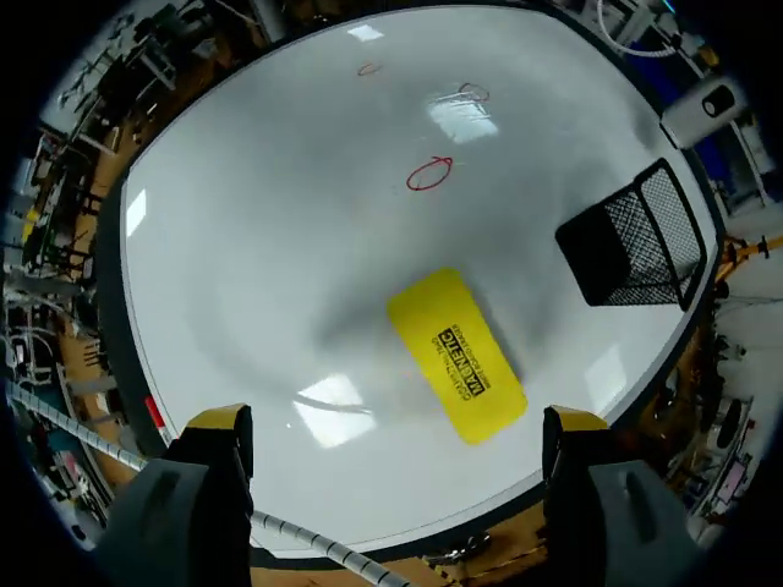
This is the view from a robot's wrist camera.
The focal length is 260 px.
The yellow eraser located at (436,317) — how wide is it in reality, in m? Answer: 0.047 m
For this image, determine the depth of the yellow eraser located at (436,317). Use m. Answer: 0.149 m
